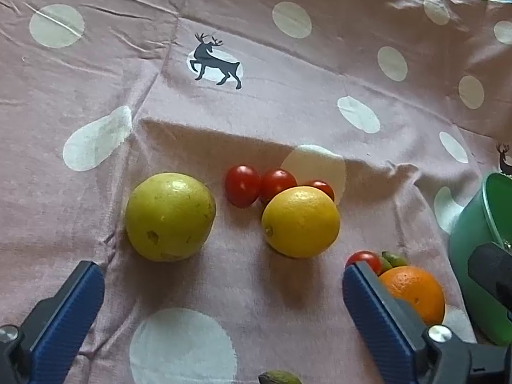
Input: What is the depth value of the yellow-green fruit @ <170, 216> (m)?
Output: I'd estimate 0.175 m.
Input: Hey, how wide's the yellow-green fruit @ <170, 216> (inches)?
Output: That'd be about 2.0 in.
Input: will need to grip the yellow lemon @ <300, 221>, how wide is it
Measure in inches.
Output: 2.0 in, roughly.
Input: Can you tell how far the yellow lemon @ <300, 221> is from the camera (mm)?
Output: 208 mm.
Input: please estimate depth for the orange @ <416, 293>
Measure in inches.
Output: Approximately 7.1 in.
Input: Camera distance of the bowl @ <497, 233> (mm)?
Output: Close to 198 mm.
